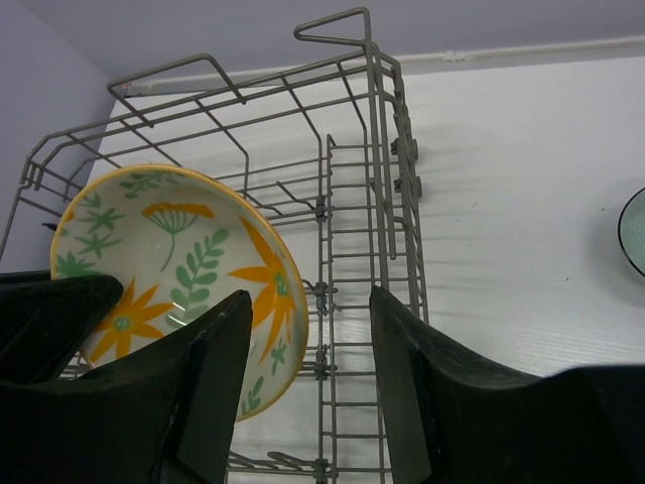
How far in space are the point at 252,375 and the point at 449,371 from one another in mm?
134

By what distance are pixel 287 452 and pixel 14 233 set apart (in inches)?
21.18

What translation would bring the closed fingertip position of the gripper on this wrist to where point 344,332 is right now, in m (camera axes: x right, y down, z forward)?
(0.027, 0.078, 0.295)

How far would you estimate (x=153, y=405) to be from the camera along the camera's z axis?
0.206 feet

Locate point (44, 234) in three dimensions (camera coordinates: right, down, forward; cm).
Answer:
(-46.6, -1.8, 65.6)

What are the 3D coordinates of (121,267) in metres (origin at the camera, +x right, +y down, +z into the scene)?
(-0.101, 0.011, 0.196)

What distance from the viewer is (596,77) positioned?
0.463m

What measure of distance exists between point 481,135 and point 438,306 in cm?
21.7

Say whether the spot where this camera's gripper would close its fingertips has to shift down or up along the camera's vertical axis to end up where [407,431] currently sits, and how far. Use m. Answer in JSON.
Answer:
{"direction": "down", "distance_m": 0.019}

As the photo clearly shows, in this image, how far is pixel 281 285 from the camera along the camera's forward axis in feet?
0.634

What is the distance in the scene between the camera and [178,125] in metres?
0.655

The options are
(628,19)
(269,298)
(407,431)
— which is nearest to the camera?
(407,431)

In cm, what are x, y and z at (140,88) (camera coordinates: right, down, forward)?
(-34.9, -29.7, 74.8)

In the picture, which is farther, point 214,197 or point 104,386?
point 214,197

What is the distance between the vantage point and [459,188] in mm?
474

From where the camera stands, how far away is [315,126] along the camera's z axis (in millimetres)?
559

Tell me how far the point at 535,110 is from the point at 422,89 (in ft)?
0.470

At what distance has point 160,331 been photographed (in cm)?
20.5

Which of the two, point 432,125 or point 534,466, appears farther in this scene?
point 432,125

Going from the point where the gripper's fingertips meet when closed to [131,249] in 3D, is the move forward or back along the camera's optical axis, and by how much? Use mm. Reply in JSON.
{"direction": "forward", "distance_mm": 47}

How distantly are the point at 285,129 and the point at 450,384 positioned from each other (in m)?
0.552

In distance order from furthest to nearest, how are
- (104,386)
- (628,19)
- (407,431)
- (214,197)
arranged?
(628,19) > (214,197) > (407,431) > (104,386)

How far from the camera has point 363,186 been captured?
0.493 meters

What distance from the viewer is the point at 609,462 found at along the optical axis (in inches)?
1.17

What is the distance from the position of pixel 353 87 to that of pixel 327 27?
0.085 metres

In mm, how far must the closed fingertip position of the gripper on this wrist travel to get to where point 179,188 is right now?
77

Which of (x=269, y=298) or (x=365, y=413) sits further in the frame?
(x=365, y=413)
